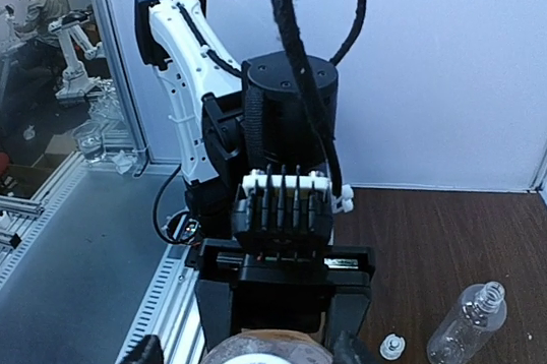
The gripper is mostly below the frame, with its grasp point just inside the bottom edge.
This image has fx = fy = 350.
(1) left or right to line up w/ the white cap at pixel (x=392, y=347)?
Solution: right
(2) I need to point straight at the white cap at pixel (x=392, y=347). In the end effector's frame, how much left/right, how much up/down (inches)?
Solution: 8.1 to the right / 11.9 down
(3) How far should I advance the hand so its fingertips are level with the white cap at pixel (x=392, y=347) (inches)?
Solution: 8.4
